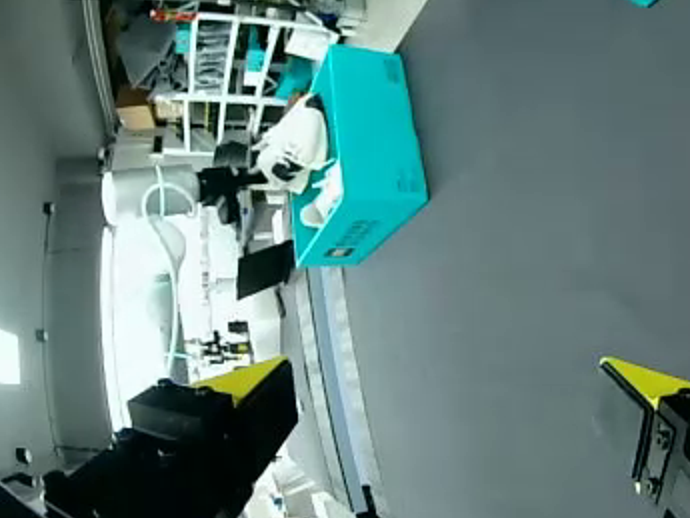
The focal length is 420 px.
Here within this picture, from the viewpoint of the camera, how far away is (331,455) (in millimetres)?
1435

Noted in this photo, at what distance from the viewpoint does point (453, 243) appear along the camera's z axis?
1.899 feet

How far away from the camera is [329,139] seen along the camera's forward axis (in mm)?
754

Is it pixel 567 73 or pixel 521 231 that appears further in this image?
pixel 521 231

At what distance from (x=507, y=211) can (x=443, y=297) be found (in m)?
0.193

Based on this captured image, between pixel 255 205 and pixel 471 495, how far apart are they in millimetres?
3451

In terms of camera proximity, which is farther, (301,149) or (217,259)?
(217,259)

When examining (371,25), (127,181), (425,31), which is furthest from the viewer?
(371,25)

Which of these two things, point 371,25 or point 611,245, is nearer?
point 611,245

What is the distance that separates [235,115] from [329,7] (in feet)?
6.773

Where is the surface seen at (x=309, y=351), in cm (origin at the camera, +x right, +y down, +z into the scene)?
(-14.2, 34.1, 154.6)

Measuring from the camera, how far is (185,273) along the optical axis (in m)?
4.616

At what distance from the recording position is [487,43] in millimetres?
469

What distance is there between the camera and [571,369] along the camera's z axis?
375 mm

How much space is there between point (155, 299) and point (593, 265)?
81.0 centimetres

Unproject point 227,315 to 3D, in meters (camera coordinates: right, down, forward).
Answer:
(-1.280, 0.607, 4.377)

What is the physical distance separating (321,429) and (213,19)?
3.028m

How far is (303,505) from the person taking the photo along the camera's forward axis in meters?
3.936

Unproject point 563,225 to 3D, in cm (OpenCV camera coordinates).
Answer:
(21.5, -3.1, 37.6)

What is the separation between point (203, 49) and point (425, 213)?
3476 mm

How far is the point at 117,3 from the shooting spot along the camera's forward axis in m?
2.682

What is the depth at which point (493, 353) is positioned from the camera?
0.501 metres

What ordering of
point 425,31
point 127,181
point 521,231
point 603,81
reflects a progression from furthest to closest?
1. point 127,181
2. point 425,31
3. point 521,231
4. point 603,81
